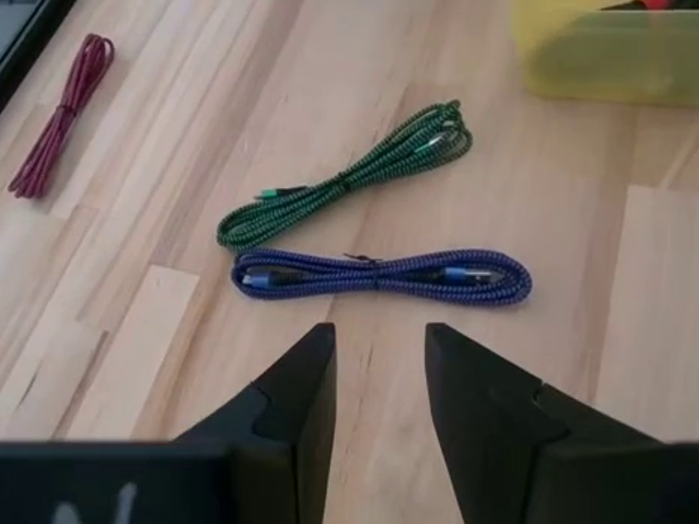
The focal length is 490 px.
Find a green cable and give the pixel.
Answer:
(351, 178)

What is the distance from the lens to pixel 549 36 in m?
0.26

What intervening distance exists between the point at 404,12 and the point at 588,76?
0.502ft

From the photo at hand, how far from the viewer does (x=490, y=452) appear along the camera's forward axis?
0.232 ft

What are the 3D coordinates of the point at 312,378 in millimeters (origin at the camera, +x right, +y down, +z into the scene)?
(-6, 18, 77)

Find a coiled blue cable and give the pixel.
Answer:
[380, 274]

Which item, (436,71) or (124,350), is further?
(436,71)

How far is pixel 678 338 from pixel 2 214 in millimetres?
476

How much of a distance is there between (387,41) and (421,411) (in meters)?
0.26

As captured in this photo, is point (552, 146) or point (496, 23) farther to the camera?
point (496, 23)

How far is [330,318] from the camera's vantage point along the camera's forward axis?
0.905 ft

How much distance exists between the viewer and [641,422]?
0.22 metres

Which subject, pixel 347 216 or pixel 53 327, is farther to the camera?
pixel 53 327

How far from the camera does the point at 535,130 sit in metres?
0.29

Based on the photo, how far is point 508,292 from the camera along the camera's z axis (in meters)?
0.24

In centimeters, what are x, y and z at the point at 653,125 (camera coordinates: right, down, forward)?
(16.8, -7.5, 27.1)

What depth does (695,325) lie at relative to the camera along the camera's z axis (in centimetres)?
22.6

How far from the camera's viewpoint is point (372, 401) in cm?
25.1

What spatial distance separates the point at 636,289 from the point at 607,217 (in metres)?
0.04
